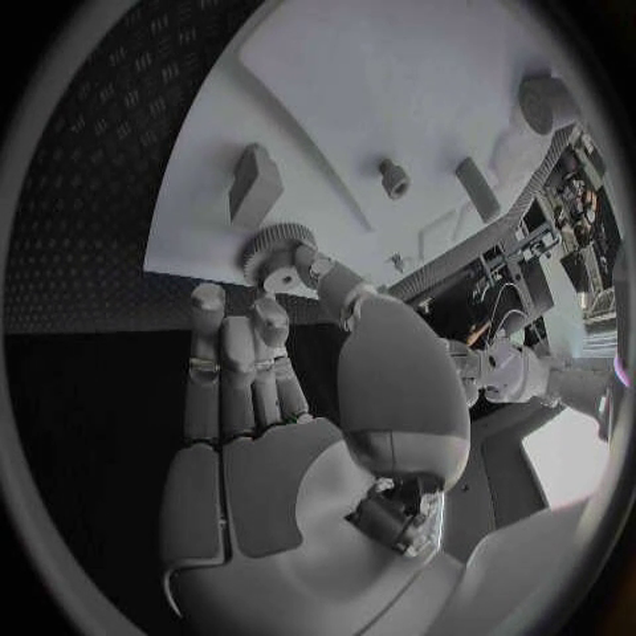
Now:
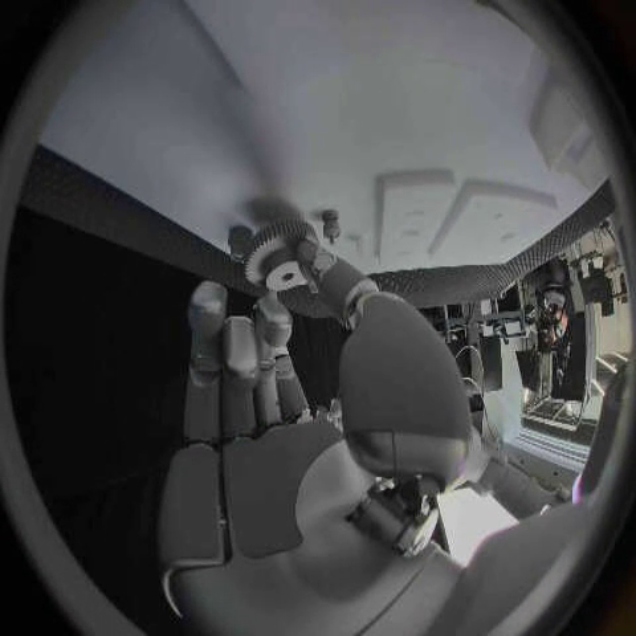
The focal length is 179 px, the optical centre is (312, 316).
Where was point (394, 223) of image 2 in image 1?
[431, 240]
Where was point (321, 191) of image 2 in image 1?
[395, 247]
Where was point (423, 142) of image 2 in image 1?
[441, 209]
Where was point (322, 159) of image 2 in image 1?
[397, 236]
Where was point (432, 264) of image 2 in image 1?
[458, 242]
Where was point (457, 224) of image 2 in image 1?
[467, 219]
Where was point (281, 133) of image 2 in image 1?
[382, 235]
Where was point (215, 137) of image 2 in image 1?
[351, 247]
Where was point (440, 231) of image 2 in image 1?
[458, 228]
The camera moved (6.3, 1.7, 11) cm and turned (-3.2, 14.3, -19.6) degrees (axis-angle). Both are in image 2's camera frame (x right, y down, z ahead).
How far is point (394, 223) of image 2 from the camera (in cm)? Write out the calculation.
Match in image 1: (431, 240)
Lens distortion: too large to triangulate
Depth by eye ≈ 13.4 cm
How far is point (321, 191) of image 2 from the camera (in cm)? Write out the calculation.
Match in image 1: (395, 247)
Lens distortion: too large to triangulate
Depth by eye ≈ 11.0 cm
